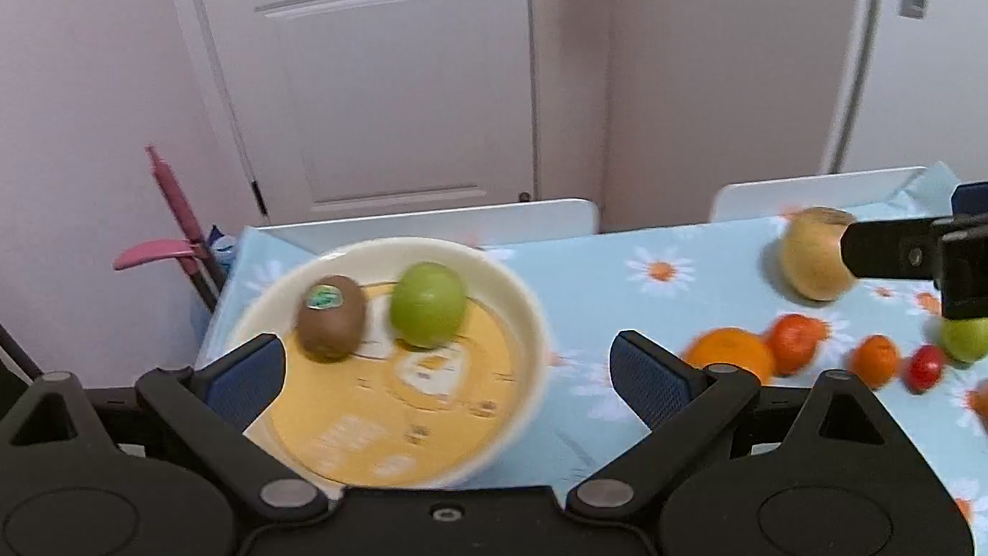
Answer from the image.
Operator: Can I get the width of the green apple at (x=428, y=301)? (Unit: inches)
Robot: approx. 1.8in
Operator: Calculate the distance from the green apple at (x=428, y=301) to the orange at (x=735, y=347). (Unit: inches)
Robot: approx. 7.3in
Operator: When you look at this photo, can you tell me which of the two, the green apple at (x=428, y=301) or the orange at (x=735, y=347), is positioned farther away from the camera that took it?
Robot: the green apple
